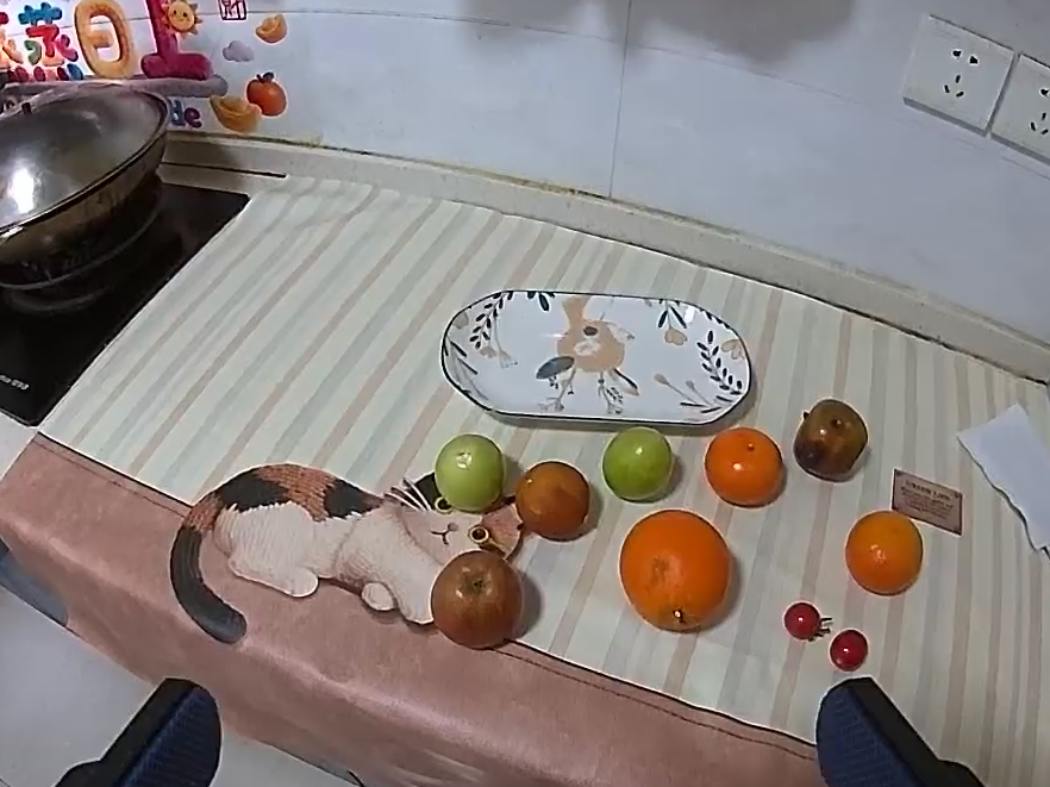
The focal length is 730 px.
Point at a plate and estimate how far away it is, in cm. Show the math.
Pixel: (572, 357)
Edges: (441, 348), (750, 368)
Span in pixels = √((750 − 441)² + (368 − 348)²) = 310 px
Real span ≈ 28.0 cm
Distance = focal length × real span ÷ span in pixels = 730 × 28.0 ÷ 310 = 65.9 cm
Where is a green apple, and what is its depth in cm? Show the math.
Pixel: (473, 460)
Edges: (469, 433), (469, 511)
Span in pixels = 511 − 433 = 78 px
Real span ≈ 5.8 cm
Distance = focal length × real span ÷ span in pixels = 730 × 5.8 ÷ 78 = 54.3 cm
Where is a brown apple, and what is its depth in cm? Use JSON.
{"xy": [830, 438], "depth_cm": 55.6}
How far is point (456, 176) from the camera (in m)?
0.795
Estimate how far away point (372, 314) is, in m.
0.706
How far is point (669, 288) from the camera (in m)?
0.739
